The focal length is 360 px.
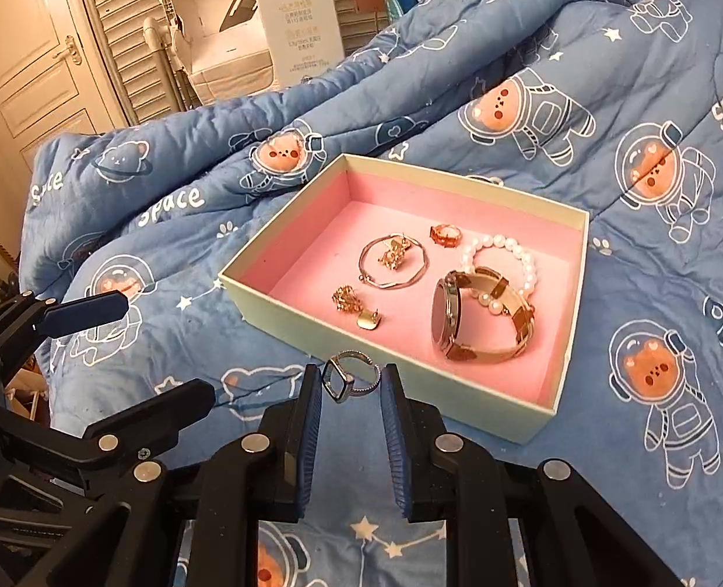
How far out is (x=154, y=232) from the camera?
28.5 cm

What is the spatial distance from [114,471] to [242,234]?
24.3 centimetres

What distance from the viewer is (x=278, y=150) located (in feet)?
1.021

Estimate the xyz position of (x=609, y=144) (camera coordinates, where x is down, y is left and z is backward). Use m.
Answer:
(-0.119, -0.205, -0.224)

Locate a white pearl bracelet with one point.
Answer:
(501, 262)

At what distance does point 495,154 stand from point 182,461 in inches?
12.80

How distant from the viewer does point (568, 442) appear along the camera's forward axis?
0.160 meters

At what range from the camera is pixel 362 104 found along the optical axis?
0.944 feet

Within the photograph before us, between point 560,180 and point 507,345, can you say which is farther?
point 560,180

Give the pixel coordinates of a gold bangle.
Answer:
(393,262)

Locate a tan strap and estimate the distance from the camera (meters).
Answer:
(477, 322), 0.223 meters

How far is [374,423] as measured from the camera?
18.7 centimetres

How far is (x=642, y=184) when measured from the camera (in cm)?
21.8

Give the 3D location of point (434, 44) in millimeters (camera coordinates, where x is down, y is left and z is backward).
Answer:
(-222, -67, -260)

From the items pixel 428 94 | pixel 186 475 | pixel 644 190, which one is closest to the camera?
pixel 186 475

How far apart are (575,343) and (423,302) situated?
0.107 metres

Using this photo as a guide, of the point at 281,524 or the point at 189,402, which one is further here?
the point at 281,524

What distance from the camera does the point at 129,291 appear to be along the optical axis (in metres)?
0.262

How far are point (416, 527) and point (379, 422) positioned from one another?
62 millimetres

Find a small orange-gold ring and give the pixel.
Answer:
(445,236)

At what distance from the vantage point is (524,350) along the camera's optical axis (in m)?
0.203
